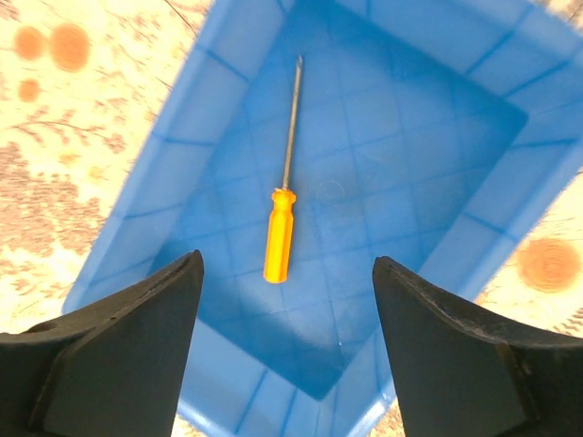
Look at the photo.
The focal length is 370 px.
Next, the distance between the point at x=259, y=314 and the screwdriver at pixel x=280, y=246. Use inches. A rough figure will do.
3 inches

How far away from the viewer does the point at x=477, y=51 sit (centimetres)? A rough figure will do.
21 centimetres

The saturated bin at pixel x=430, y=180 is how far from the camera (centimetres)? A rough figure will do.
26 centimetres

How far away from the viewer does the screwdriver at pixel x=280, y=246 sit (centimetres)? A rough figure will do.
27 centimetres

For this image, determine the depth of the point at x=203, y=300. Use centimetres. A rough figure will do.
31 centimetres

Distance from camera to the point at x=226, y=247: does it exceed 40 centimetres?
No

